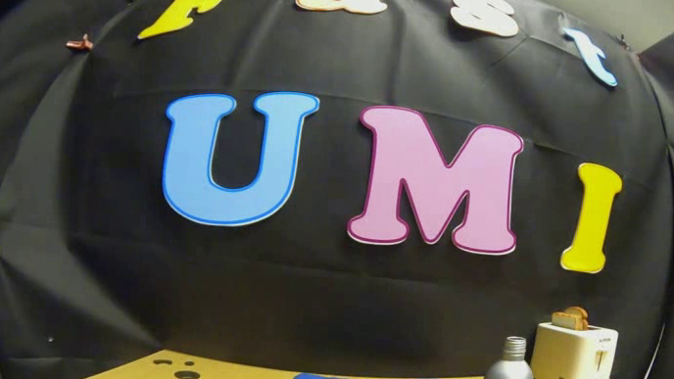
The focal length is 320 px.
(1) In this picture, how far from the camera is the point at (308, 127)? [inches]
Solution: 24.6 inches.
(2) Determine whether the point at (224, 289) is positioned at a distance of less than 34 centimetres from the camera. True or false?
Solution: False.
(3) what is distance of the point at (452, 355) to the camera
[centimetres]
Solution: 54.2 centimetres.
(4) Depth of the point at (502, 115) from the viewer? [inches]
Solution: 25.1 inches.
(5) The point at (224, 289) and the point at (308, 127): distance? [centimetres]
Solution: 40.7 centimetres.
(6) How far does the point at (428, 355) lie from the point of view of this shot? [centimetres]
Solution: 54.2 centimetres.
